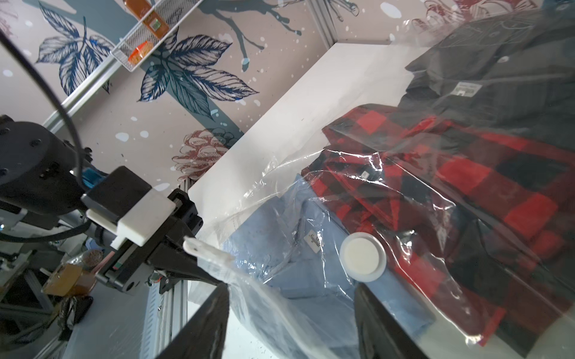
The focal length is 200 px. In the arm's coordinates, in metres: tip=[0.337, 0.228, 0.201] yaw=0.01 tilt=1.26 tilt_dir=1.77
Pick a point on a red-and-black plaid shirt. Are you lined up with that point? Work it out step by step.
Red-and-black plaid shirt: at (492, 226)
Going straight down, the gripper lands at: (368, 334)
Gap right in the picture ≈ 0.132 m
Gap up in the picture ≈ 0.070 m
Picture right, in the arm's axes = (cos(yaw), sin(yaw)) = (cos(0.01), sin(0.01)) = (1.000, 0.010)
Picture up, in the arm's axes = (-sin(yaw), cos(yaw)) = (-0.010, 1.000)
Move = gap right * picture right + gap up * picture up = 0.132 * (1.000, 0.010) + 0.070 * (-0.010, 1.000) = (0.131, 0.071) m
New position = tip + move = (0.337, 0.228) + (0.131, 0.071) = (0.468, 0.299) m
Distance to move = sqrt(0.131^2 + 0.071^2) = 0.149 m
Lined up (within 0.02 m)? 0.149 >= 0.02, so no
